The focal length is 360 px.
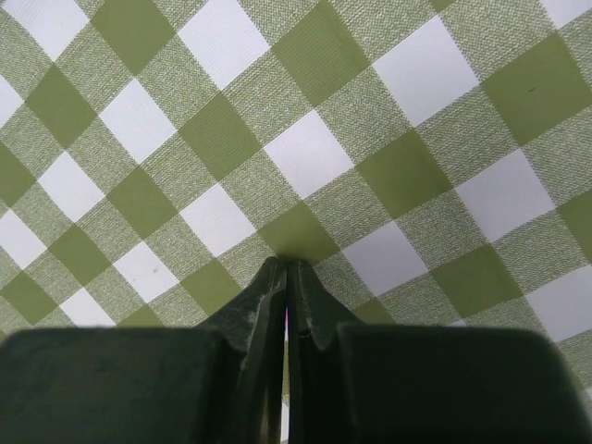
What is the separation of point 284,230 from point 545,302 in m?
0.103

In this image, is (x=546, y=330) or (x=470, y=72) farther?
(x=546, y=330)

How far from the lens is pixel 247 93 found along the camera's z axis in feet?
0.420

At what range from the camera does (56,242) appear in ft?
0.565

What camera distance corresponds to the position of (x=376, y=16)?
11.1cm

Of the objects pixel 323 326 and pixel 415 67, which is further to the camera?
pixel 415 67

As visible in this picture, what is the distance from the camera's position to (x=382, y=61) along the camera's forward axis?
4.55 inches

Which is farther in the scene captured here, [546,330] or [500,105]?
[546,330]

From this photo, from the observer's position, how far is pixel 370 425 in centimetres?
2.8

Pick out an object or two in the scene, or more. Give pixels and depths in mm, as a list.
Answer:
- cloth (306, 139): 130 mm

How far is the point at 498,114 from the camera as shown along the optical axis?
115 millimetres

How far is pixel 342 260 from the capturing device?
0.477 feet

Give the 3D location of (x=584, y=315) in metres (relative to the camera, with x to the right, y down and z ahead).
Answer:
(0.110, 0.036, 0.134)

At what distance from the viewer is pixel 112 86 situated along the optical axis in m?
0.137

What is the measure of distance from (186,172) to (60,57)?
0.064 metres

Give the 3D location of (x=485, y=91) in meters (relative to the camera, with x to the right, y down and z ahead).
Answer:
(0.061, -0.041, 0.113)

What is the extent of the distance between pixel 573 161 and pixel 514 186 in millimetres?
18

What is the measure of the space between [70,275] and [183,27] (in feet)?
0.428
